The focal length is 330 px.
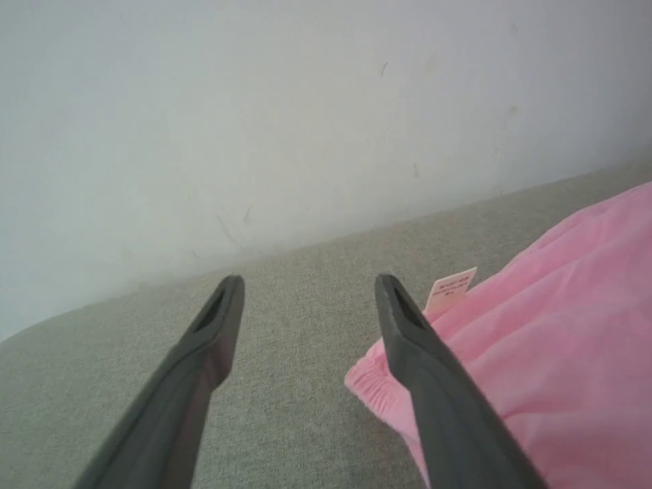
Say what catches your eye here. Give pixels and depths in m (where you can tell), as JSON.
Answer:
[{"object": "garment", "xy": [600, 352]}, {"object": "pale wall", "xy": [227, 123], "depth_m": 0.348}]

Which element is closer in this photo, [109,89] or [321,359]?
[321,359]

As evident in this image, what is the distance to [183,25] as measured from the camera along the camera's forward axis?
288 millimetres

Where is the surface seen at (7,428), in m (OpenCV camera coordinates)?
(-0.238, 0.139, 0.236)

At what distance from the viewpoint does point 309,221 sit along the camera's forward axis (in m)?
0.448

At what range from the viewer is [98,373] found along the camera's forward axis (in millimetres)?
259

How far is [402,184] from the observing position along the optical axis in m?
0.437

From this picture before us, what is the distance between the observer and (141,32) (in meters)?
0.285

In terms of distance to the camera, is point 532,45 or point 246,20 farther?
point 532,45

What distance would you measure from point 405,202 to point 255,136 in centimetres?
21.8

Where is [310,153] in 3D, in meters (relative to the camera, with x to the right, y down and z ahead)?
(-0.019, -0.106, 0.386)

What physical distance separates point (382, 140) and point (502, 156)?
17.3 cm

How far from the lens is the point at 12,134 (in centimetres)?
31.6

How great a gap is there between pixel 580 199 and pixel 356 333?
23.1 centimetres

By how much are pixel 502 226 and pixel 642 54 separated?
0.334 m

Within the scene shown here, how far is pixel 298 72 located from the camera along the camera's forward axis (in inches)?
12.99

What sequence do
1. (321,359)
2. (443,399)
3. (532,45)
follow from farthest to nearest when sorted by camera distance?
(532,45) → (321,359) → (443,399)

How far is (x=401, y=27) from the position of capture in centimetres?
32.0
